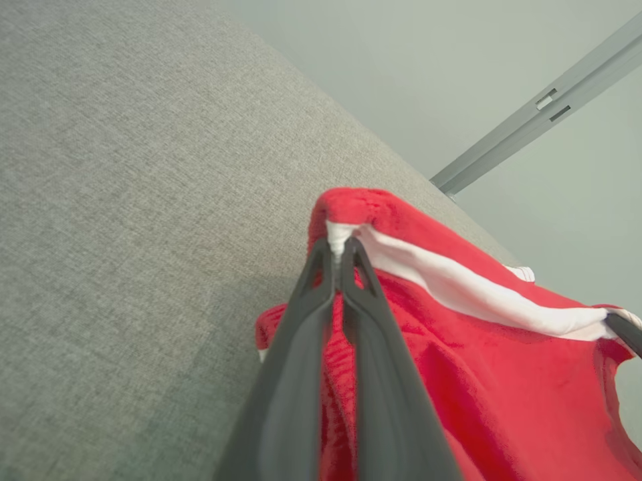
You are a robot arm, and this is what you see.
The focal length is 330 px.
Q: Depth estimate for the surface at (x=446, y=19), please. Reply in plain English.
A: The depth is 459 mm.
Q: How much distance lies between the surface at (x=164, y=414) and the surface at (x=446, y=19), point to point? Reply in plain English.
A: Roughly 573 mm.
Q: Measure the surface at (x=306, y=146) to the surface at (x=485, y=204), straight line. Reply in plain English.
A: That's roughly 561 mm.
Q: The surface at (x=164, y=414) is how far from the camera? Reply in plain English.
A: It's about 104 mm away.
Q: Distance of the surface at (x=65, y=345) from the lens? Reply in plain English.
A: Maybe 97 mm.
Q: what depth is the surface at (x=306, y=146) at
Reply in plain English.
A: Somewhere near 215 mm.
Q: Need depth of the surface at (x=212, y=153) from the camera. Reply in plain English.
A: About 164 mm from the camera.
